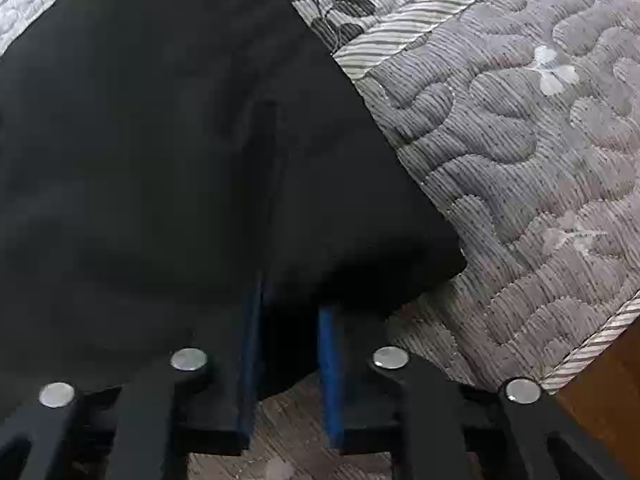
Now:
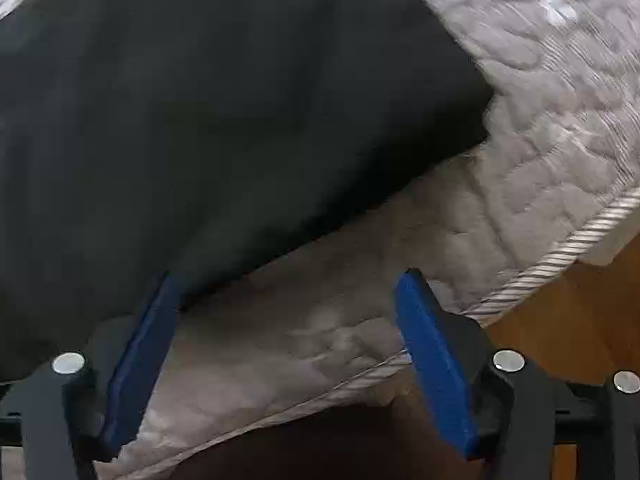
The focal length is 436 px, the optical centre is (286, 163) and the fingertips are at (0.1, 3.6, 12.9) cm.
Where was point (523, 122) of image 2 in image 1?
[511, 232]
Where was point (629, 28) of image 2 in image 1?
out of view
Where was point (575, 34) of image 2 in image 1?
[575, 102]
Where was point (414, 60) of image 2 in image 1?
[357, 180]
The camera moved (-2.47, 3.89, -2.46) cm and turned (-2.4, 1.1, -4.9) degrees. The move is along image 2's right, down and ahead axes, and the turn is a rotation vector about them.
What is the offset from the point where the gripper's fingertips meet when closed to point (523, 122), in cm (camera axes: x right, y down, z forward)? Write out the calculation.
In image 1: (511, 232)
Lens distortion: too large to triangulate
Estimated depth: about 15.1 cm
Right of the camera: about 9.2 cm
Down from the camera: about -1.6 cm
Offset = (right, down, depth) - fingertips = (9.2, -1.6, 15.1) - (0.1, 3.6, 12.9) = (9.1, -5.2, 2.2) cm
Would the fingertips close on that exact spot? no
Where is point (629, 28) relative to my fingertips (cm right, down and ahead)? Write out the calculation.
In image 1: out of view, so can't triangulate
Estimated depth: about 15.3 cm
Right of the camera: about 16.5 cm
Down from the camera: about -6.5 cm
Offset = (right, down, depth) - fingertips = (16.5, -6.5, 15.3) - (0.1, 3.6, 12.9) = (16.4, -10.1, 2.4) cm
Would the fingertips close on that exact spot? no
